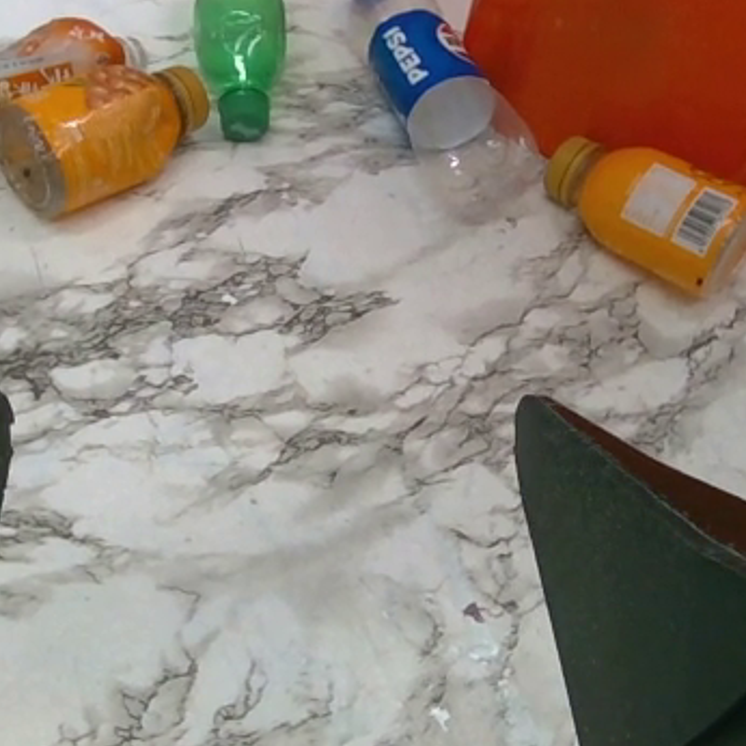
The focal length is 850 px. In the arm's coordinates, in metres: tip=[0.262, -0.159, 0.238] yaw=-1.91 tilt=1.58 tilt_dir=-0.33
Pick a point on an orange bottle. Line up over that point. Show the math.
Orange bottle: pixel (80, 141)
Where the gripper would land: (199, 738)
Offset right in the image ~ -0.086 m
Offset up in the image ~ 0.264 m
Image right, in the arm's axes = (cos(yaw), sin(yaw)) = (cos(-1.91), sin(-1.91)) = (-0.333, -0.943)
Image up, in the arm's axes = (-sin(yaw), cos(yaw)) = (0.943, -0.333)
Move = offset right * image right + offset up * image up = -0.086 * (-0.333, -0.943) + 0.264 * (0.943, -0.333) = (0.278, -0.007) m
Target = tip + move = (0.262, -0.159) + (0.278, -0.007) = (0.540, -0.166) m
Length of the move = sqrt(0.278**2 + (-0.007)**2) = 0.278 m
Already lined up (within 0.02 m)? 0.278 >= 0.02, so no
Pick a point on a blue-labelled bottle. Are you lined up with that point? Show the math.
Blue-labelled bottle: pixel (462, 126)
Where the gripper would land: (199, 738)
Offset right in the image ~ 0.133 m
Offset up in the image ~ 0.343 m
Image right, in the arm's axes = (cos(yaw), sin(yaw)) = (cos(-1.91), sin(-1.91)) = (-0.333, -0.943)
Image up, in the arm's axes = (-sin(yaw), cos(yaw)) = (0.943, -0.333)
Move = offset right * image right + offset up * image up = 0.133 * (-0.333, -0.943) + 0.343 * (0.943, -0.333) = (0.279, -0.240) m
Target = tip + move = (0.262, -0.159) + (0.279, -0.240) = (0.541, -0.399) m
Length of the move = sqrt(0.279**2 + (-0.240)**2) = 0.368 m
Lined up (within 0.02 m)? 0.368 >= 0.02, so no
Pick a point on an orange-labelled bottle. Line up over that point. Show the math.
Orange-labelled bottle: pixel (673, 220)
Where the gripper would land: (199, 738)
Offset right in the image ~ 0.233 m
Offset up in the image ~ 0.251 m
Image right, in the arm's axes = (cos(yaw), sin(yaw)) = (cos(-1.91), sin(-1.91)) = (-0.333, -0.943)
Image up, in the arm's axes = (-sin(yaw), cos(yaw)) = (0.943, -0.333)
Move = offset right * image right + offset up * image up = 0.233 * (-0.333, -0.943) + 0.251 * (0.943, -0.333) = (0.159, -0.303) m
Target = tip + move = (0.262, -0.159) + (0.159, -0.303) = (0.421, -0.462) m
Length of the move = sqrt(0.159**2 + (-0.303)**2) = 0.342 m
Already lined up (within 0.02 m)? 0.342 >= 0.02, so no
